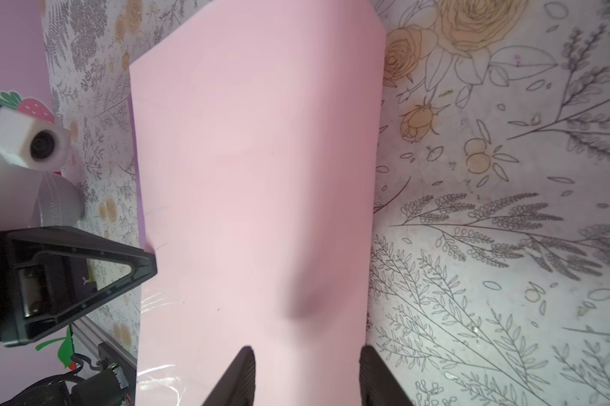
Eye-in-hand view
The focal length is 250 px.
Input: Do the fingers need to come up or go down in the wrist cam's view to aim at the pink paper at (257,89)? Answer in JSON.
Output: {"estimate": "up"}
Input: Check whether the pink paper at (257,89) lies right of the TCP. Answer in JSON.
Output: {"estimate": false}
Input: What is the forward (approach-axis) distance from the jaw tips to the pink paper at (257,89)? (in metres) Answer in JSON.
Output: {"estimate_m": 0.067}
